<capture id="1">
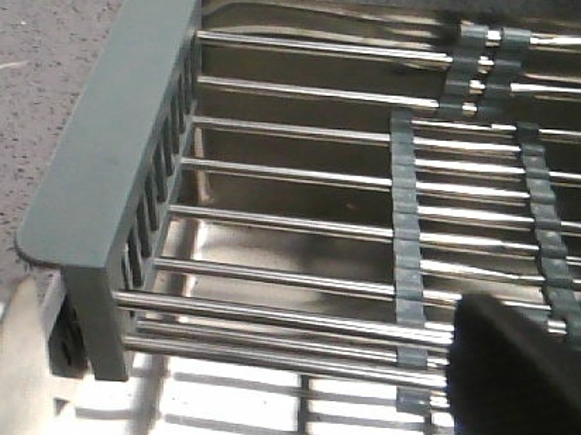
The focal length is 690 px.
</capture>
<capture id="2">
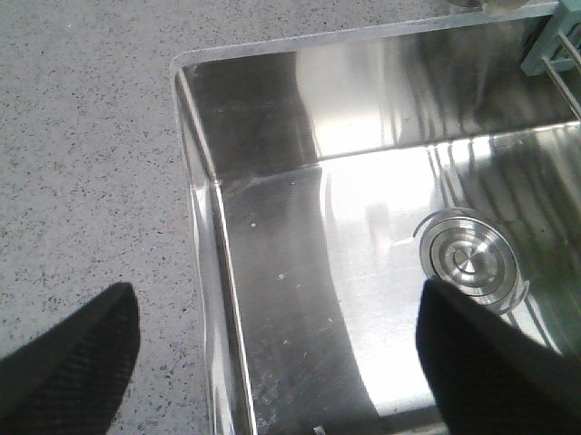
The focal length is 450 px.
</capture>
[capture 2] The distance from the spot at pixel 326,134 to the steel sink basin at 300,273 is 17.0cm.
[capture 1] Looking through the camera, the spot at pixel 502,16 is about 38.0cm away.
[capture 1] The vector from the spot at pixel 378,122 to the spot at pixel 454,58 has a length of 5.6cm.
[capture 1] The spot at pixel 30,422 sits 11.4cm from the camera.
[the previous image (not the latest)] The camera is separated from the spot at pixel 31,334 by 11.3cm.
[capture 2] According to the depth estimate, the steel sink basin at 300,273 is 51.3cm from the camera.
